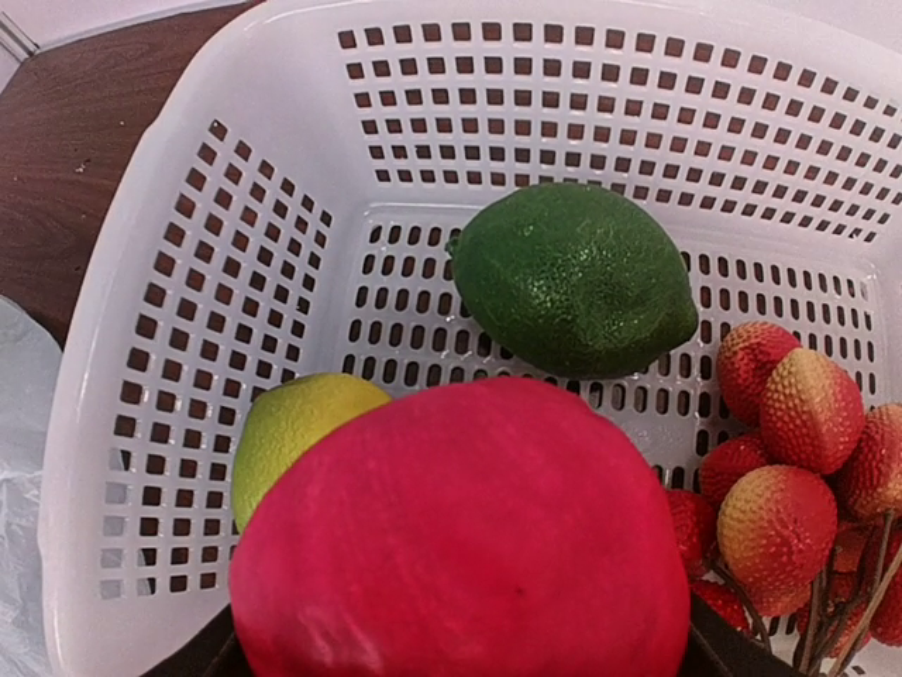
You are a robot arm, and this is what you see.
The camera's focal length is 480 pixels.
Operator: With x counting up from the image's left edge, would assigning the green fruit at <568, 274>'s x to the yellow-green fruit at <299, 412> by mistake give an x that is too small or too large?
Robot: Too large
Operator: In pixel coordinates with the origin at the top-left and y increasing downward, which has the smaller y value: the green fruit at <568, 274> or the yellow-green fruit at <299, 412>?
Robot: The green fruit
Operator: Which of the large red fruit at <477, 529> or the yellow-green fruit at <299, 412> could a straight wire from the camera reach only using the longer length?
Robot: The yellow-green fruit
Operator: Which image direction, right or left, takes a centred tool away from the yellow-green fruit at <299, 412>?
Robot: Right
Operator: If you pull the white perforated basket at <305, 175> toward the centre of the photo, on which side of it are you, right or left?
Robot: Right
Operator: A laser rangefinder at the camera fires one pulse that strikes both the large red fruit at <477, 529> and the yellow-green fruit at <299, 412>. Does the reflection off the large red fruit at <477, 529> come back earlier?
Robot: Yes
